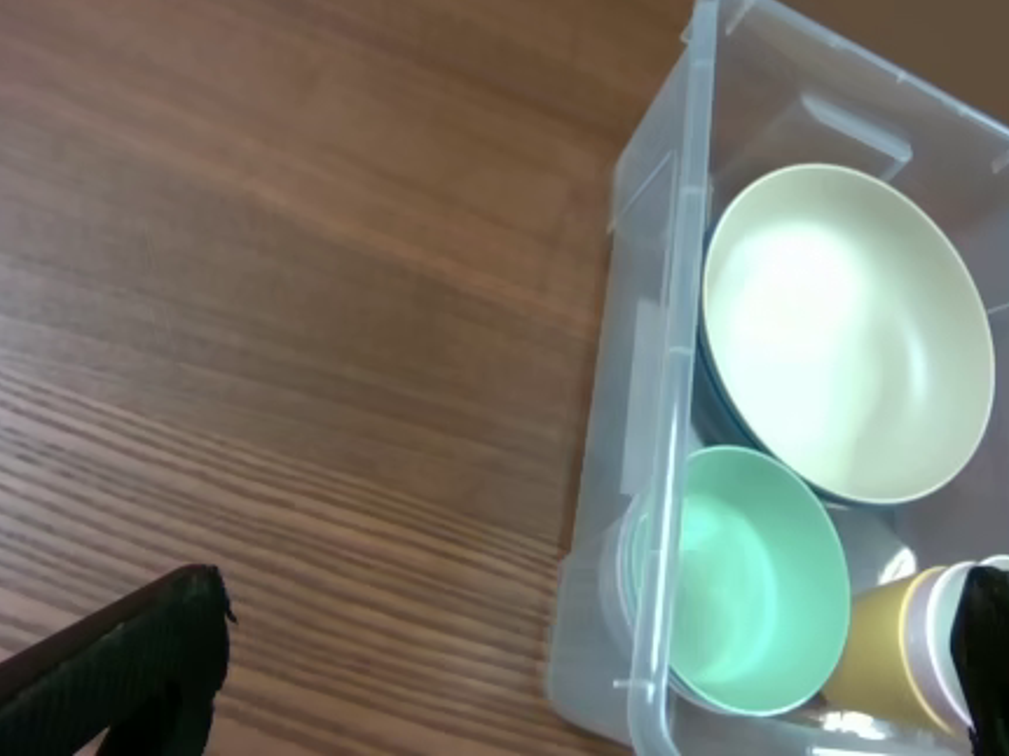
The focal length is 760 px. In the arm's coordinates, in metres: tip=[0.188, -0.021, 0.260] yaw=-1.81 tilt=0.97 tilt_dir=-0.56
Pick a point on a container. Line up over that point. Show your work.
Container: pixel (778, 97)
Where the gripper would land: (325, 664)
Gap right in the picture ≈ 0.205 m
Gap up in the picture ≈ 0.321 m
Picture right, in the arm's axes = (cos(yaw), sin(yaw)) = (cos(-1.81), sin(-1.81)) = (-0.237, -0.972)
Picture up, in the arm's axes = (-sin(yaw), cos(yaw)) = (0.972, -0.237)
Move = gap right × picture right + gap up × picture up = 0.205 × (-0.237, -0.972) + 0.321 × (0.972, -0.237) = (0.263, -0.275) m
Target = tip + move = (0.188, -0.021) + (0.263, -0.275) = (0.451, -0.296) m
Length of the move = √(0.263² + (-0.275)²) = 0.381 m
Lined up before the move (within 0.02 m)? 0.381 ≥ 0.02, so no
